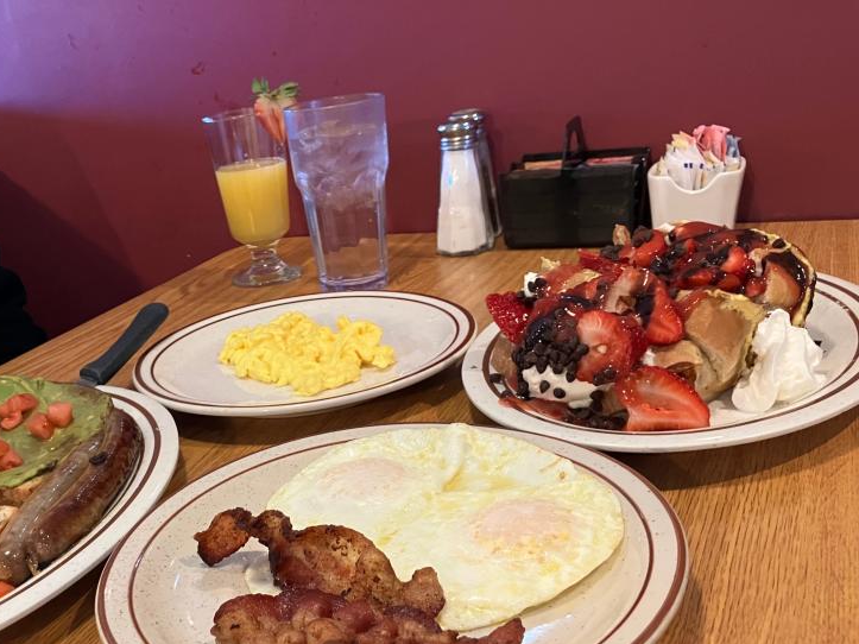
### Work out how far the mimosa glass at (252, 191) is from the camera's viewpoint.
39.0 inches

### I need to know which of the point at (52, 239) and the water glass with ice at (342, 185) is farther from the camera.
the point at (52, 239)

### Of the point at (725, 471) and the scrambled egg at (305, 353), is the latter farther from the camera?
yes

### how far is it the water glass with ice at (342, 185) to the mimosa glass at (252, 191)
4.4 inches

### need distance the scrambled egg at (305, 353) to the fried egg at (463, 513)
9.0 inches

### Depth estimate for the fried egg at (463, 513), please.
20.7 inches

### What distance is the point at (334, 550) from the camera at?
19.7 inches

### Please tell me the depth of the point at (228, 95) as seen from the camera.
43.8 inches

